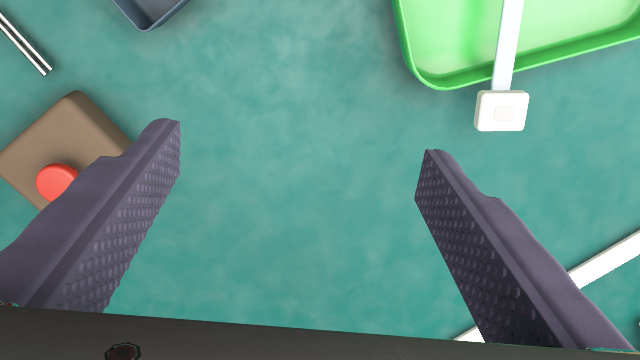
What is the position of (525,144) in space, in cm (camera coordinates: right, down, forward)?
(27.6, -4.8, 66.6)

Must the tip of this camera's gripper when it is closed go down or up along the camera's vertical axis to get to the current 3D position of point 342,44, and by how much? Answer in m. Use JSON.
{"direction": "up", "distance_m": 0.157}

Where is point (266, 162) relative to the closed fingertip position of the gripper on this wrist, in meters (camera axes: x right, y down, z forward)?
(-0.064, -0.016, 0.453)

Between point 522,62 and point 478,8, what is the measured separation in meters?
0.082

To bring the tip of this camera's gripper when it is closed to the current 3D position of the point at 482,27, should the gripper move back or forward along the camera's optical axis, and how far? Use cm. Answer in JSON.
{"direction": "forward", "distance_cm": 39.0}

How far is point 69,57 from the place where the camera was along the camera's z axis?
1.955ft

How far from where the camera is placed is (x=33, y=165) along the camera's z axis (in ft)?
1.955

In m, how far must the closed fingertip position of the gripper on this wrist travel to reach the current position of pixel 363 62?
0.432

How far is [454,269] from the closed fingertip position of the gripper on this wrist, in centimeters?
7.8

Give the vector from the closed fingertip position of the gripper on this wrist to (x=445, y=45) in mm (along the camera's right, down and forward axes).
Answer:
(160, -156, 396)

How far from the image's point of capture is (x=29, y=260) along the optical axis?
10.2 centimetres

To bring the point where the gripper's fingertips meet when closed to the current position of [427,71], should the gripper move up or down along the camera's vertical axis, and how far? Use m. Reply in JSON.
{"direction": "up", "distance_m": 0.127}

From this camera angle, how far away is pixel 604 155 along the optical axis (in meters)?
0.678

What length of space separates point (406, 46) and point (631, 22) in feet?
0.924

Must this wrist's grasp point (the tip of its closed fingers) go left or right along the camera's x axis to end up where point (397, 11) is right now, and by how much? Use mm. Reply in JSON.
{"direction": "right", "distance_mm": 94}

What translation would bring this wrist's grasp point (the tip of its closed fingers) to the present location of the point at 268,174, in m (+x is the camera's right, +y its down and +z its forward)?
(-0.062, 0.000, 0.460)

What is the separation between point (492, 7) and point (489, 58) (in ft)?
0.196

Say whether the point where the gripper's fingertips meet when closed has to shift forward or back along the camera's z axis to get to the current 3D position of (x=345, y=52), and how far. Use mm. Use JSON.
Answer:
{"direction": "forward", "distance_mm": 400}

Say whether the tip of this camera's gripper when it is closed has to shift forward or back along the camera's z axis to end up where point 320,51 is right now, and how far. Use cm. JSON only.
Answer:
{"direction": "forward", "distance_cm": 39.8}

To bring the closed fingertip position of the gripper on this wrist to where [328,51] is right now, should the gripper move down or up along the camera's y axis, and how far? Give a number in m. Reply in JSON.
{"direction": "up", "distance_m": 0.149}
